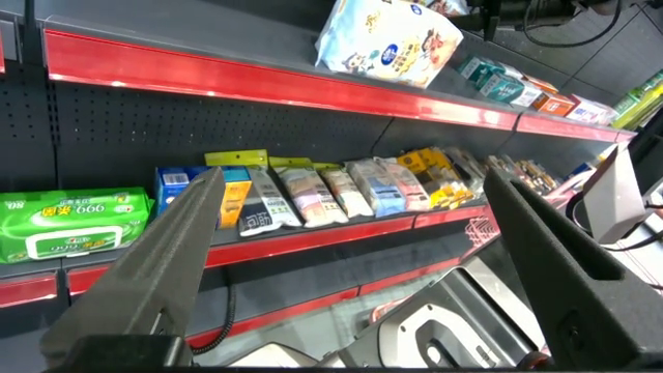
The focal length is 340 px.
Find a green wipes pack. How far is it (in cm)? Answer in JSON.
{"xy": [60, 223], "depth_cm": 51.8}
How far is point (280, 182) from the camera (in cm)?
87.6
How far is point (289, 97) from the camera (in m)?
0.430
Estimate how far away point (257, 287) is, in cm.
112.5
